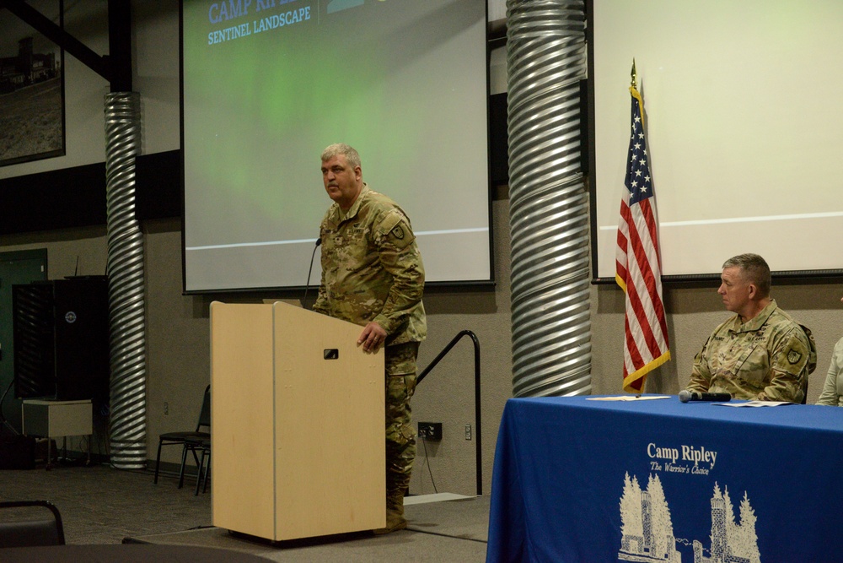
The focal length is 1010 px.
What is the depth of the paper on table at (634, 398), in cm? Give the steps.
Endpoints: (586, 398), (670, 397)
Physical size ~ 29.3 cm
Apparent size = sqrt((670 - 586)**2 + (398 - 397)**2) = 84 px
Depth = focal length * physical size / apparent size = 1010 * 29.3 / 84 = 352.3 cm
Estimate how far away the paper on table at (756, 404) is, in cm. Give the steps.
Endpoints: (716, 403), (796, 403)
Physical size ~ 24.3 cm
Apparent size = 796 - 716 = 80 px
Depth = focal length * physical size / apparent size = 1010 * 24.3 / 80 = 306.8 cm
